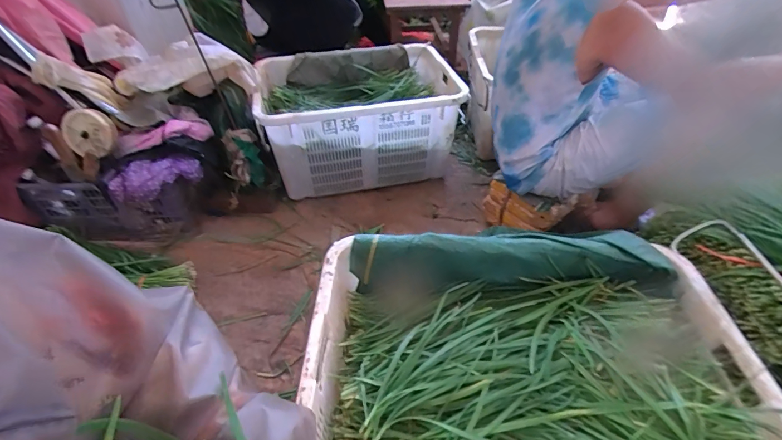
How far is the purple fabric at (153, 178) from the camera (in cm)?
105.9
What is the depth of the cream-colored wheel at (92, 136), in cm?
98.2
